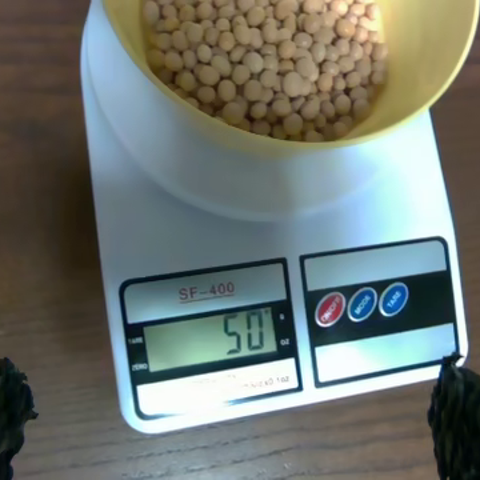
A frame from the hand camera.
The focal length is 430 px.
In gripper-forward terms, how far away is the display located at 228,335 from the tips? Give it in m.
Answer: Roughly 0.069 meters.
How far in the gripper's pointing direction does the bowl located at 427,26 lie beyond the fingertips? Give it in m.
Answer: Roughly 0.095 meters.
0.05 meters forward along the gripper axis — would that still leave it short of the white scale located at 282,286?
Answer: Yes.
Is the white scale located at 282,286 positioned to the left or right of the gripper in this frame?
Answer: Right.
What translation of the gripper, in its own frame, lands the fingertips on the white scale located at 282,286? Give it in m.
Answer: Right by 0.020 meters, then down by 0.023 meters, then forward by 0.081 meters.
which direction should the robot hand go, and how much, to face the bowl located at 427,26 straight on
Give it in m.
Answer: Right by 0.067 meters, then up by 0.074 meters.
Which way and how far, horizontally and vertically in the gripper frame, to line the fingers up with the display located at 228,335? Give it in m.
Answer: Left by 0.002 meters, then down by 0.039 meters.
